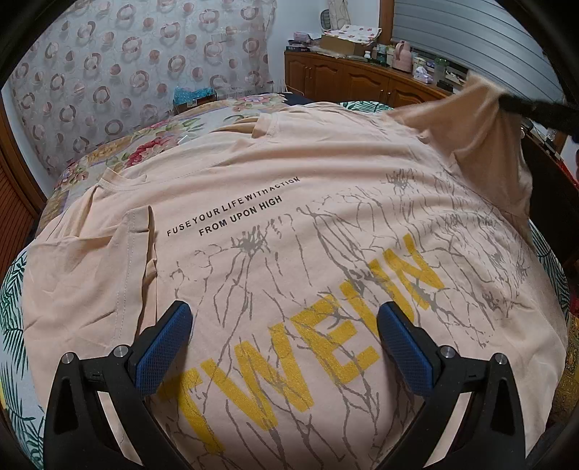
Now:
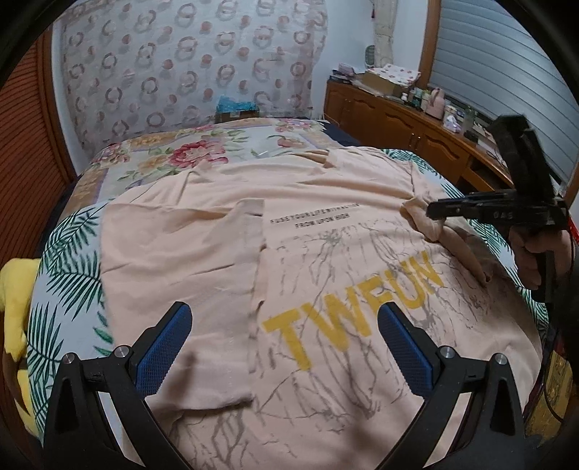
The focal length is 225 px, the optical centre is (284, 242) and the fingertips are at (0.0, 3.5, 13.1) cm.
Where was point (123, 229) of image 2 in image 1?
[37, 275]
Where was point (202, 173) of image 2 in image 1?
[106, 185]
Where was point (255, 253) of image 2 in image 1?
[138, 289]
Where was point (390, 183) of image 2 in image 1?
[348, 139]
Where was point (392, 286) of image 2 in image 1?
[355, 310]
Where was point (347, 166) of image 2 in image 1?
[285, 130]
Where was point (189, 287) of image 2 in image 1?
[79, 344]
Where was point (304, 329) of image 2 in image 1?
[207, 399]
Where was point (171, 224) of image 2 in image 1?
[69, 261]
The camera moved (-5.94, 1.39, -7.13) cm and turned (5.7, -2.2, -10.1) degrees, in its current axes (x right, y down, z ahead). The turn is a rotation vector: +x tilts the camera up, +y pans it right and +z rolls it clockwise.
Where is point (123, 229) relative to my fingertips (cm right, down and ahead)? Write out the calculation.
Match in image 1: (37, 275)
Lens distortion: too large to triangulate
Estimated depth ≈ 18.8 cm
Right of the camera ≈ -16.7 cm
Down from the camera ≈ -1.4 cm
Offset = (right, down, depth) − fingertips = (-16.7, -1.4, 18.8) − (0.0, 3.5, 13.1) = (-16.7, -4.9, 5.7) cm
Between the fingers? no
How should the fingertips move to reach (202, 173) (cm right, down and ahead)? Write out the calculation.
Match in image 1: (106, 185)
Lens distortion: too large to triangulate
Estimated depth ≈ 25.6 cm
Right of the camera ≈ -10.1 cm
Down from the camera ≈ -8.6 cm
Offset = (right, down, depth) − fingertips = (-10.1, -8.6, 25.6) − (0.0, 3.5, 13.1) = (-10.1, -12.1, 12.5) cm
Between the fingers? no
